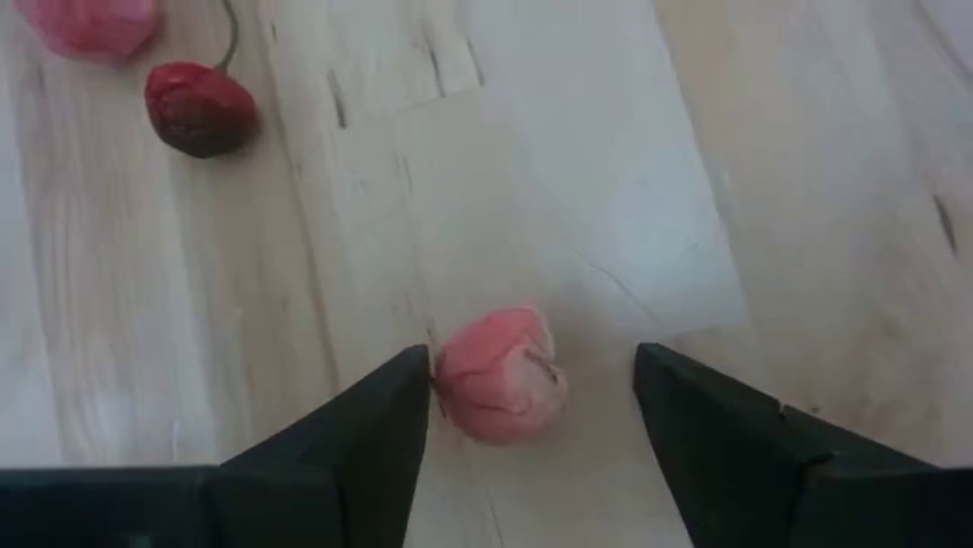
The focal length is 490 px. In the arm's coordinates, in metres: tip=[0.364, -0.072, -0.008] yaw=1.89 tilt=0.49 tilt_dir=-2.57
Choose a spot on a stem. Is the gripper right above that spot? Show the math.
Stem: pixel (234, 34)
Where the gripper would land: (535, 360)
Offset right in the image ≈ -0.082 m
Offset up in the image ≈ 0.087 m
Image right, in the arm's axes = (cos(yaw), sin(yaw)) = (cos(1.89), sin(1.89)) = (-0.314, 0.949)
Image up, in the arm's axes = (-sin(yaw), cos(yaw)) = (-0.949, -0.314)
Move = offset right · image right + offset up · image up = -0.082 · (-0.314, 0.949) + 0.087 · (-0.949, -0.314) = (-0.057, -0.105) m
Goal = tip + move = (0.364, -0.072) + (-0.057, -0.105) = (0.307, -0.177) m
Distance to move = √((-0.057)² + (-0.105)²) = 0.119 m
Lined up (within 0.02 m)? 0.119 ≥ 0.02, so no
